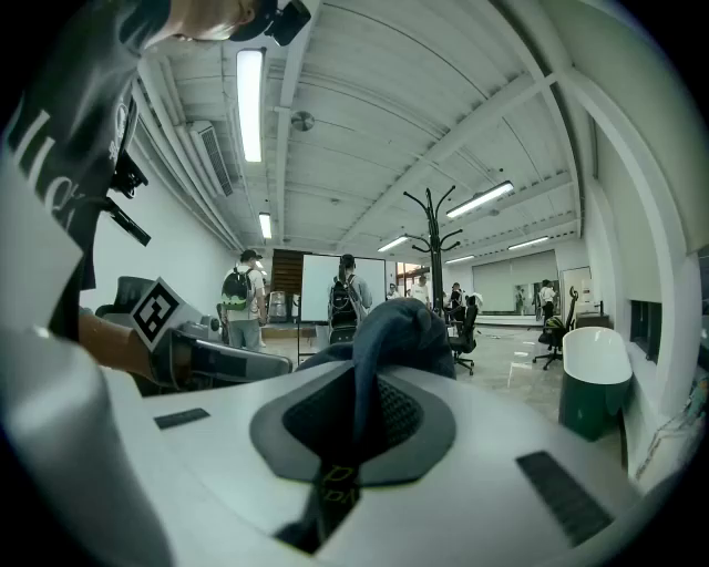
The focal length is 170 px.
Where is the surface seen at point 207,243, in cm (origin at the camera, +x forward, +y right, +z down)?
(280.2, -310.7, -78.8)

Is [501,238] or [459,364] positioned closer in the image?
[459,364]

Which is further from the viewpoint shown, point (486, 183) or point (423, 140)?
point (486, 183)

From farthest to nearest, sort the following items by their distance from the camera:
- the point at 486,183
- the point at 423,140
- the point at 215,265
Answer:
the point at 215,265 → the point at 486,183 → the point at 423,140

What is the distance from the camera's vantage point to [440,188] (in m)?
2.406

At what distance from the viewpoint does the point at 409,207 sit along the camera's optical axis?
3058 mm

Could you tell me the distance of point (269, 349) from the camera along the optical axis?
134.43 inches

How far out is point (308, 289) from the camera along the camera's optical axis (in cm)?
213.9

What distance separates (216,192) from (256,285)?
1.634m

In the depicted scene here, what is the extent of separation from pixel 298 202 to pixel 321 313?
7.153ft

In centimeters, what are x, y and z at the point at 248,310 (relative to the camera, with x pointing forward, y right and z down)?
(184.4, -131.7, 37.2)

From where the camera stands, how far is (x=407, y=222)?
367.9 cm

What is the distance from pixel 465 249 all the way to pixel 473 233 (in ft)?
3.343

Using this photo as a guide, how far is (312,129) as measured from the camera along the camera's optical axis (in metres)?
1.443

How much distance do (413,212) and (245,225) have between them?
3891mm

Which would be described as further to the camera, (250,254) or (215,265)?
(215,265)

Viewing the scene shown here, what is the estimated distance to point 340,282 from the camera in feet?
5.412

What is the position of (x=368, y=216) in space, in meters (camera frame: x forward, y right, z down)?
(3.217, 0.256, -1.282)

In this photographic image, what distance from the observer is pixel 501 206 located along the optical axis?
2.378 metres

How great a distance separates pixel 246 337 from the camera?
1812 mm

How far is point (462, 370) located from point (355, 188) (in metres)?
3.371

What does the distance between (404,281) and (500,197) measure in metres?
3.283

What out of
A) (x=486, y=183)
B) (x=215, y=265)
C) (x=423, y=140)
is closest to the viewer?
(x=423, y=140)
